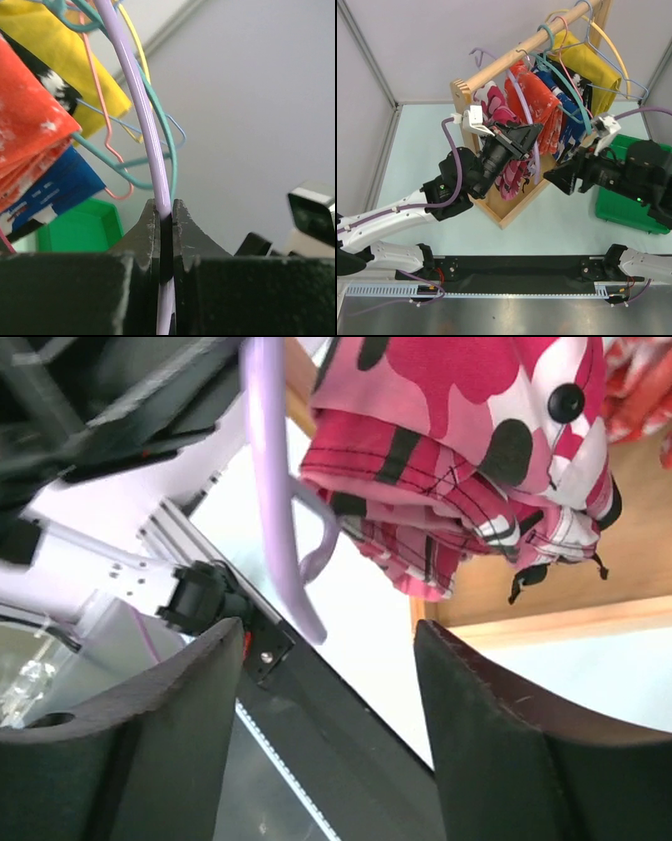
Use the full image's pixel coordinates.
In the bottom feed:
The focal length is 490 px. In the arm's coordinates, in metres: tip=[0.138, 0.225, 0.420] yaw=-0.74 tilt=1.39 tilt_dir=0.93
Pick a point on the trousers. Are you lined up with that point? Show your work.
Trousers: at (464, 433)
Spot straight below the gripper: (537, 761)
Error right in the picture ≈ 0.043 m (measured in the arm's xy plane; from this camera angle, the point appears left of the landing spot)
Error up in the picture ≈ 0.091 m
Picture right, in the arm's axes = (cos(yaw), sin(yaw)) = (cos(-0.74), sin(-0.74)) = (0.738, -0.674)
Picture up, in the arm's axes = (-sin(yaw), cos(yaw)) = (0.674, 0.738)
Move = error right * picture right + error up * picture up = 0.043 * (0.738, -0.674) + 0.091 * (0.674, 0.738) = (0.093, 0.038) m
Goal = tip + move = (0.138, 0.225) + (0.093, 0.038) = (0.231, 0.263) m
Length of the move = sqrt(0.093^2 + 0.038^2) = 0.100 m
Lined up (within 0.02 m)? 0.100 >= 0.02, so no
